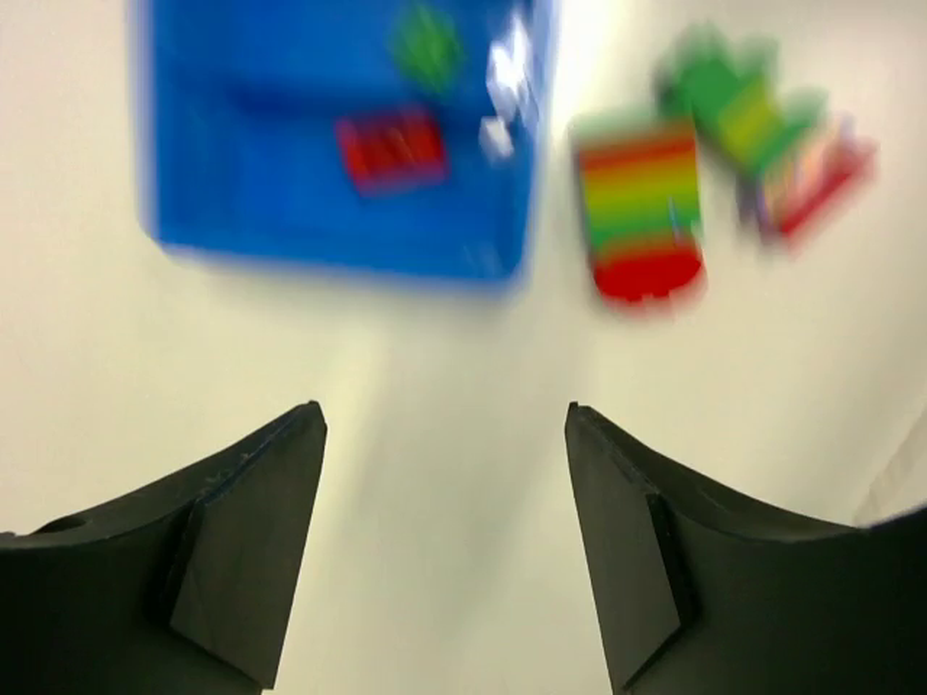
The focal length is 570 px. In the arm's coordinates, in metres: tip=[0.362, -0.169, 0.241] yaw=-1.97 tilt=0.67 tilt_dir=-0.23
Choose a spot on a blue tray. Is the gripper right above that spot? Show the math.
Blue tray: at (252, 80)
Where the gripper would land: (504, 303)
Offset right in the image ≈ -0.152 m
Offset up in the image ≈ 0.138 m
Image right, in the arm's axes = (cos(yaw), sin(yaw)) = (cos(-1.97), sin(-1.97)) = (-0.389, -0.921)
Image up, in the arm's axes = (-sin(yaw), cos(yaw)) = (0.921, -0.389)
Move = offset right * image right + offset up * image up = -0.152 * (-0.389, -0.921) + 0.138 * (0.921, -0.389) = (0.186, 0.086) m
New position = tip + move = (0.362, -0.169) + (0.186, 0.086) = (0.548, -0.083) m
Distance to move = sqrt(0.186^2 + 0.086^2) = 0.205 m
Lined up (within 0.02 m)? 0.205 >= 0.02, so no
